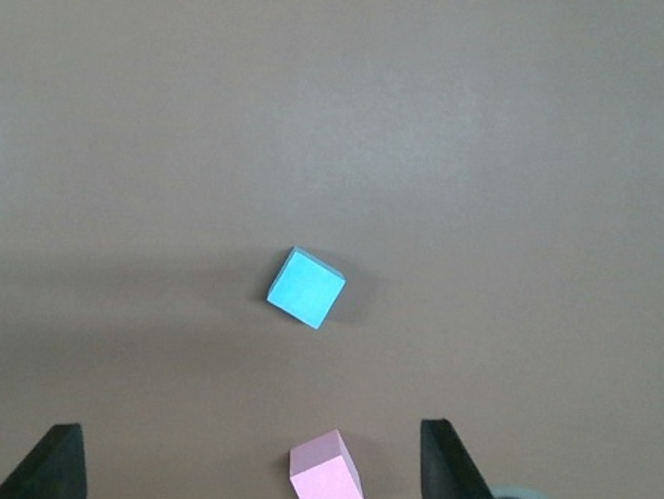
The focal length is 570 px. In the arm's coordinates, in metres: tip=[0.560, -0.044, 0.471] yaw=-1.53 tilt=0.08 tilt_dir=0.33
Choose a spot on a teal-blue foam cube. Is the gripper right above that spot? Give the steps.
Teal-blue foam cube: at (306, 287)
Going straight down, the gripper lands at: (287, 255)
Offset right in the image ≈ 0.020 m
Offset up in the image ≈ -0.028 m
Image right, in the arm's axes = (cos(yaw), sin(yaw)) = (cos(-1.53), sin(-1.53)) = (0.041, -0.999)
Image up, in the arm's axes = (-sin(yaw), cos(yaw)) = (0.999, 0.041)
Move = offset right · image right + offset up · image up = 0.020 · (0.041, -0.999) + (-0.028) · (0.999, 0.041) = (-0.027, -0.021) m
New position = tip + move = (0.560, -0.044) + (-0.027, -0.021) = (0.533, -0.065) m
Length of the move = √((-0.027)² + (-0.021)²) = 0.034 m
Lined up (within 0.02 m)? 0.034 ≥ 0.02, so no
